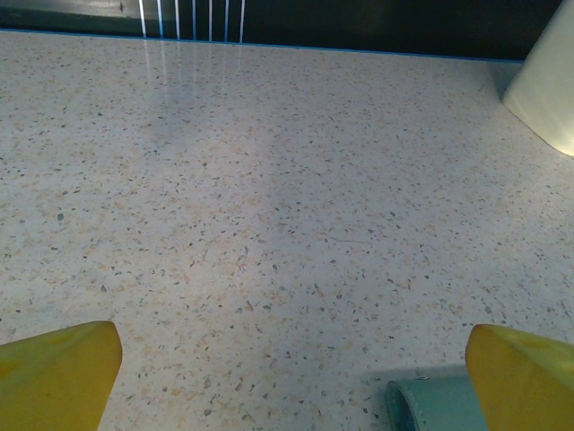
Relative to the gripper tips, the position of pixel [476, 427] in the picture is lower.
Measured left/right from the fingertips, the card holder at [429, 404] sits 6 centimeters right.
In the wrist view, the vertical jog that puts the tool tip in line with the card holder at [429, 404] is 6 centimeters down.
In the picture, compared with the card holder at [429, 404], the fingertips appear higher.
